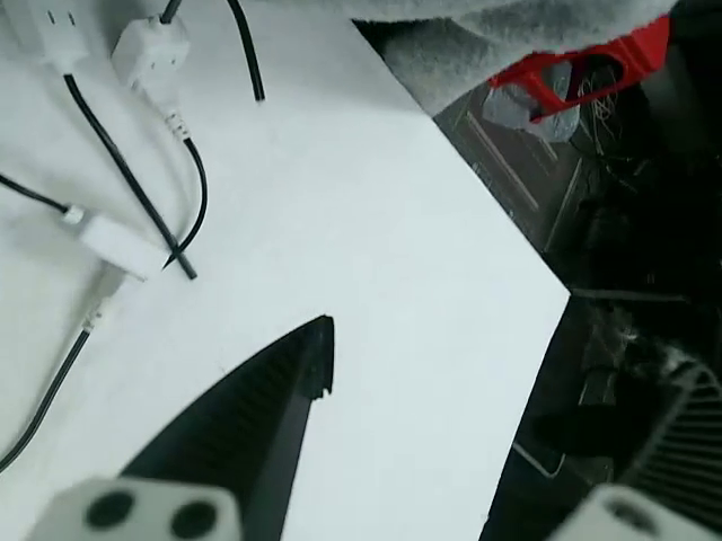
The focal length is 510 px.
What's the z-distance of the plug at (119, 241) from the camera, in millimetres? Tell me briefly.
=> Looking through the camera, the plug at (119, 241) is about 299mm away.
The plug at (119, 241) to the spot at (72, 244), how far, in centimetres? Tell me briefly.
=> The distance from the plug at (119, 241) to the spot at (72, 244) is 2.4cm.
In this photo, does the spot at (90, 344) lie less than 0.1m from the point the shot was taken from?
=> no
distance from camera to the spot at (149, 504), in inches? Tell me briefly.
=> The distance from the camera to the spot at (149, 504) is 2.9in.
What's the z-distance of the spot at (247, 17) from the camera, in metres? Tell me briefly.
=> From where the picture was taken, the spot at (247, 17) is about 0.366m away.
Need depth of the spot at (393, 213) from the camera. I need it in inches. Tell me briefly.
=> The camera is separated from the spot at (393, 213) by 17.6in.
